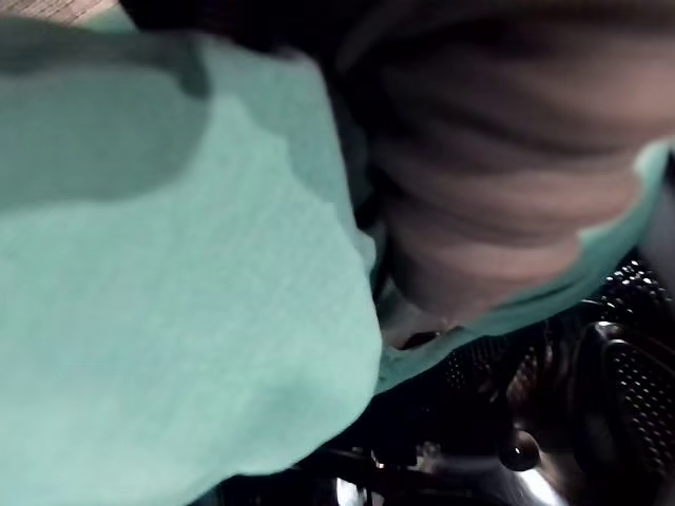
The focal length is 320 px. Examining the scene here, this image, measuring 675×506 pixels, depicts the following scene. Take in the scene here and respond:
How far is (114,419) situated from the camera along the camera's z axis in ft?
0.127

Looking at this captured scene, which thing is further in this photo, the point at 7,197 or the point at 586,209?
the point at 586,209

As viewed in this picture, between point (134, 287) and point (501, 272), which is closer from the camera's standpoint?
point (134, 287)

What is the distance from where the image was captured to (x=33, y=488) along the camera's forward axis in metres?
0.033

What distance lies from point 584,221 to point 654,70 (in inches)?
1.23

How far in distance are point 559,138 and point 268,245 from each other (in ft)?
0.152

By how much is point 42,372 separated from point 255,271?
26 mm

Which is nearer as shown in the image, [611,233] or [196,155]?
[196,155]

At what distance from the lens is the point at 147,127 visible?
0.039m

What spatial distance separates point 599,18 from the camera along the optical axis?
52 mm

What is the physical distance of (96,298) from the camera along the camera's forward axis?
38mm

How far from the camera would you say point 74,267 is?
0.036 metres

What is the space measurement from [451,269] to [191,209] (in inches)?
2.02

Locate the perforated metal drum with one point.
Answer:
[622, 369]

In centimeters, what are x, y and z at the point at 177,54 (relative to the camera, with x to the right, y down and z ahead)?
(-2.1, -2.6, 3.9)

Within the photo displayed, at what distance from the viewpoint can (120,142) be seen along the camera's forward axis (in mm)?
38

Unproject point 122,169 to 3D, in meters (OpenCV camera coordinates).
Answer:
(-0.027, -0.011, 0.038)

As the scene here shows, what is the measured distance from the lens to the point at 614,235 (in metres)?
0.070
